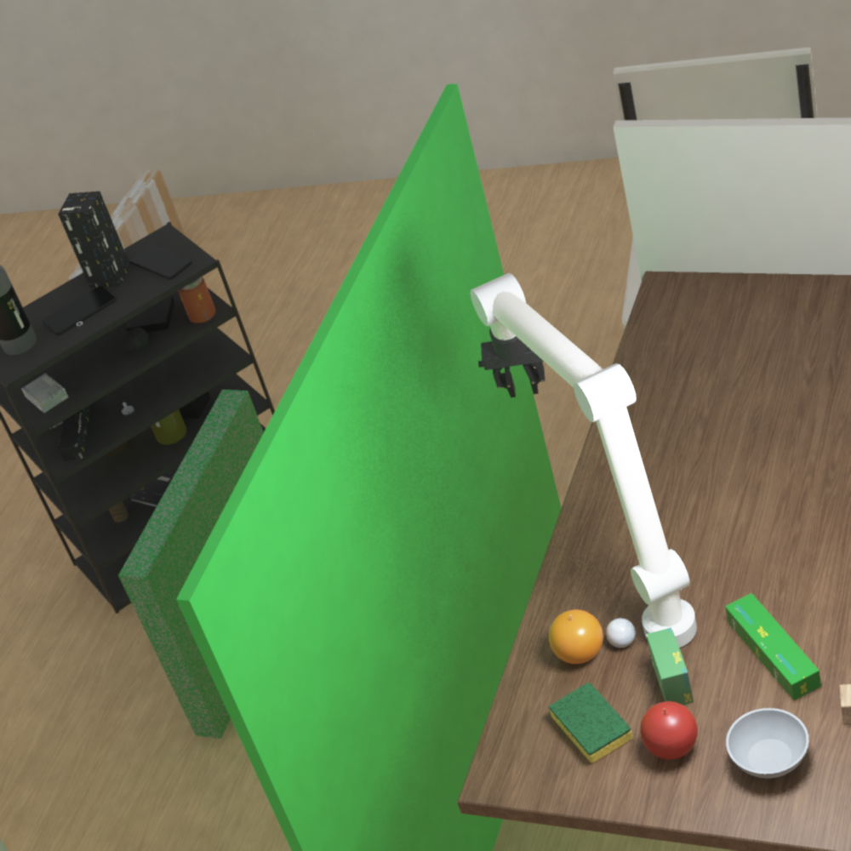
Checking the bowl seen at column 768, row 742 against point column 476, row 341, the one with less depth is the bowl seen at column 768, row 742.
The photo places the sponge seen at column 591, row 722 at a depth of 2.6m.
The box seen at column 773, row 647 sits 2.6m from the camera.
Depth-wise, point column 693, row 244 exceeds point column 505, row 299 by 0.6m.
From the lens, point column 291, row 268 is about 5.2m away.
